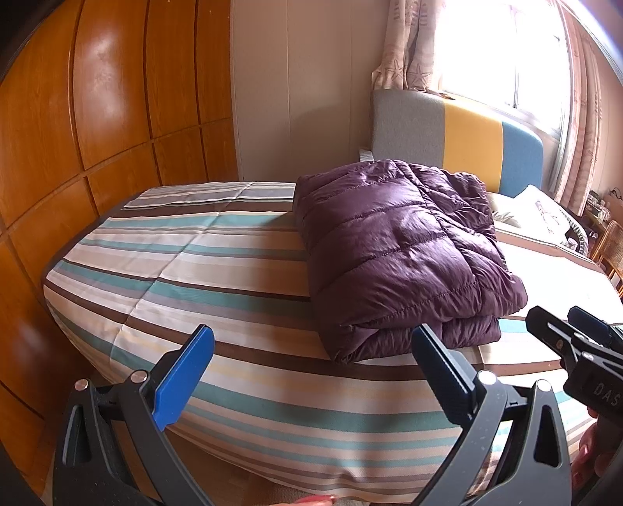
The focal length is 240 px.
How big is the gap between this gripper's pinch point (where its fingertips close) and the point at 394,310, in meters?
0.07

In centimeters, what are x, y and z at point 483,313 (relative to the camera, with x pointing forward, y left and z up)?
(17.6, -16.0, -5.2)

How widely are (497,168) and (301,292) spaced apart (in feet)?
4.34

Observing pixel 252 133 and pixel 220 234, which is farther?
pixel 252 133

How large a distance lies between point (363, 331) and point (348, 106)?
4.848 feet

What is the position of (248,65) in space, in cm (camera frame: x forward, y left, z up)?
(118.8, 43.1, 131.6)

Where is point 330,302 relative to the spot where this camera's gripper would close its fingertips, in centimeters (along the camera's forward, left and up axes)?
(5.7, -1.5, -0.1)

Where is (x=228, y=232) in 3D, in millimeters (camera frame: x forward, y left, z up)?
(434, 159, 47)

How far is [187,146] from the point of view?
42.29 inches

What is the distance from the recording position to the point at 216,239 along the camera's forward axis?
41.6cm

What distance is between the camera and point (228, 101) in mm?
1322

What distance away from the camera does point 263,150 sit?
1576mm

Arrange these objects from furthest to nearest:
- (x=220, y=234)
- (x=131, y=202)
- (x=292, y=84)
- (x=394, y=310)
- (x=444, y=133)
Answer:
(x=292, y=84)
(x=444, y=133)
(x=131, y=202)
(x=220, y=234)
(x=394, y=310)

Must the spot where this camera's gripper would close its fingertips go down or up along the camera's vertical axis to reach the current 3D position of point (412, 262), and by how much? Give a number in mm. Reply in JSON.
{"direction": "up", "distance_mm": 31}

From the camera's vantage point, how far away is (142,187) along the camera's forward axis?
83.0 cm

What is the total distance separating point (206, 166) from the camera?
1.31 meters

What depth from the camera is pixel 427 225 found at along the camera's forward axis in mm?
201

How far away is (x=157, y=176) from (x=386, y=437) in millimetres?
1227

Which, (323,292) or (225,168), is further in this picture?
(225,168)

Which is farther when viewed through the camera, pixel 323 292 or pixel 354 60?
pixel 354 60

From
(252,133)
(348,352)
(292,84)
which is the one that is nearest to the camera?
(348,352)

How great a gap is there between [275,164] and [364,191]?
1.53 metres

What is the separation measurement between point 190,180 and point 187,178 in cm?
2.8

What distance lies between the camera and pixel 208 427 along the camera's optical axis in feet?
0.52

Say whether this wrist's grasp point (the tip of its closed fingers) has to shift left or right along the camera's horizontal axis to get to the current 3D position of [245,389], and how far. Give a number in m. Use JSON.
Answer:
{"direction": "left", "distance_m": 0.062}

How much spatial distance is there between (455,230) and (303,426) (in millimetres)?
229

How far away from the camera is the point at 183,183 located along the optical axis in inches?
44.60
